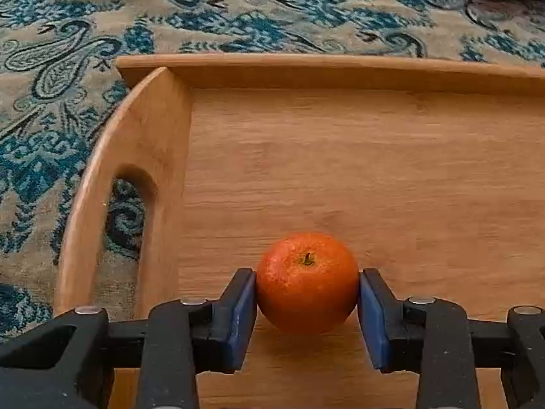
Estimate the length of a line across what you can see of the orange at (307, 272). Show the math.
Actual size ≈ 3.3 cm
Edge pixels: (307, 232), (307, 333)
Size in pixels = 333 - 232 = 101 px
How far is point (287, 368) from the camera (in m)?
0.16
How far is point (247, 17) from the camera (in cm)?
31.8
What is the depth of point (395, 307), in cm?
11.0
